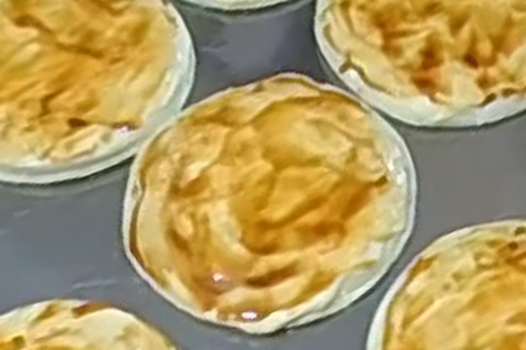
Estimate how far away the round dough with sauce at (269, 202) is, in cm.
73.0
